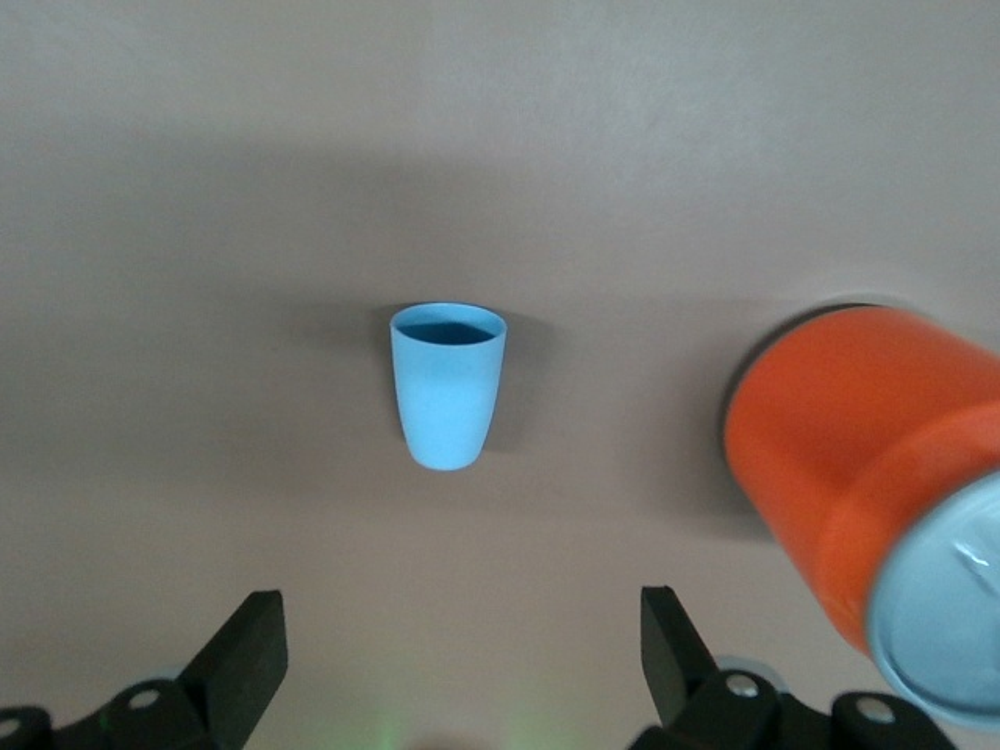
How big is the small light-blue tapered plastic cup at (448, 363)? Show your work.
Actual span ≈ 12.0 cm
Opposite edges: (448, 302), (448, 469)
Span in the image = 469 - 302 = 167 px
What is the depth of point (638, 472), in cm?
49.1
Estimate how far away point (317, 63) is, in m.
0.38
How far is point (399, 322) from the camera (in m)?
0.43
